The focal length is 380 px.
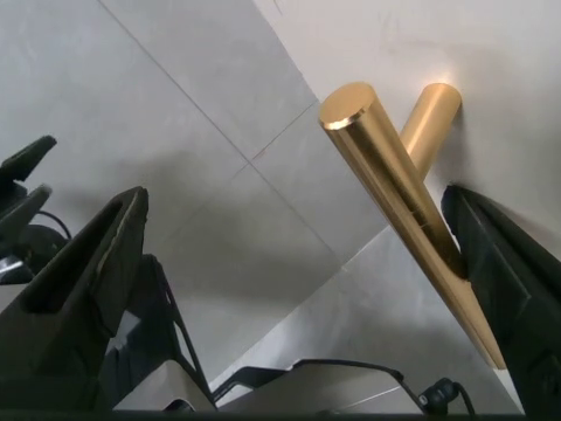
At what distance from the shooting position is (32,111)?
0.635 metres

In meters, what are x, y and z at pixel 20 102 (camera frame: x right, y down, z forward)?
(-0.432, -0.180, 0.622)

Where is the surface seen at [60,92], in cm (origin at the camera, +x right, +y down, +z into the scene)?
(-36.9, -19.7, 63.0)

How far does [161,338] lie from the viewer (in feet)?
2.003

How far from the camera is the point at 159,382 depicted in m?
0.524

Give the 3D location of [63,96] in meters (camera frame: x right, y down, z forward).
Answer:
(-0.366, -0.192, 0.635)

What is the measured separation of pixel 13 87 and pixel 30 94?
2.6 centimetres

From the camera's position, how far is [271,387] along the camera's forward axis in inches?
28.34

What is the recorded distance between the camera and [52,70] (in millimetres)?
612

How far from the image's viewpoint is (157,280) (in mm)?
698

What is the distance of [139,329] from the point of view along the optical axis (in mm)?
632

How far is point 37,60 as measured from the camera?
600 millimetres

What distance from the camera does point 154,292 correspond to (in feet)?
2.214
